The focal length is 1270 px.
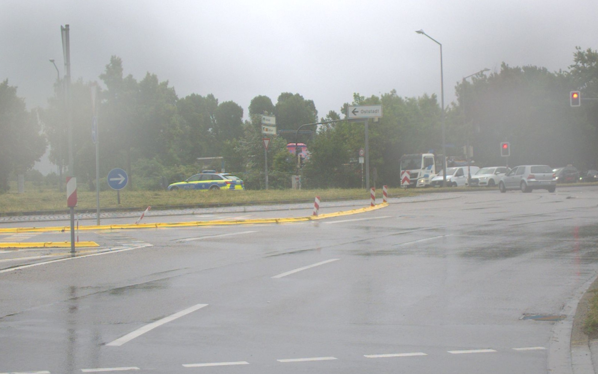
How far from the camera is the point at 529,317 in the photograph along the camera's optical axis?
12668 mm

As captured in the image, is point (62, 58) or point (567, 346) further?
point (62, 58)

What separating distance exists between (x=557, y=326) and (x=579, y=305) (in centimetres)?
157

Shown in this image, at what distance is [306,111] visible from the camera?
4562 cm

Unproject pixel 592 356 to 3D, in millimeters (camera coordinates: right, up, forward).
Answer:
(2358, -1354, 10225)

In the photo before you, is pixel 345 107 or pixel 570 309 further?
pixel 345 107

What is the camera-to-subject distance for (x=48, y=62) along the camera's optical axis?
2068 centimetres

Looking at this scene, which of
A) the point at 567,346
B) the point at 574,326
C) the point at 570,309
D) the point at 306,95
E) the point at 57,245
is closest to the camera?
the point at 567,346

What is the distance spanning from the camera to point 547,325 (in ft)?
39.7

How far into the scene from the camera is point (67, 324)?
67.9 feet

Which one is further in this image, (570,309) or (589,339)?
(570,309)

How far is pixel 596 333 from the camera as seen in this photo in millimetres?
11074

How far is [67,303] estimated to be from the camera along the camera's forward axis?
20.8 metres

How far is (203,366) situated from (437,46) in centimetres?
3654

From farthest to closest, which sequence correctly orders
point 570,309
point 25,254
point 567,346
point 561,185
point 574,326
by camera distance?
point 561,185, point 25,254, point 570,309, point 574,326, point 567,346

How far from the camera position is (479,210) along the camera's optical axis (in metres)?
33.3

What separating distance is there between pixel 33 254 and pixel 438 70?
27042 mm

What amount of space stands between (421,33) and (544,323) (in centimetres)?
3358

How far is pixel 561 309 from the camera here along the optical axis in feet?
43.3

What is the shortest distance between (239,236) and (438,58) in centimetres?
2249

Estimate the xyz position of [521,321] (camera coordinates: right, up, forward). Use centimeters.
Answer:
(216, -129, 1230)

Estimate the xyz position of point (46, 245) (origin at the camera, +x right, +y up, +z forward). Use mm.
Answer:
(-4338, -996, 21746)

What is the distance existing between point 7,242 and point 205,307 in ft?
31.8
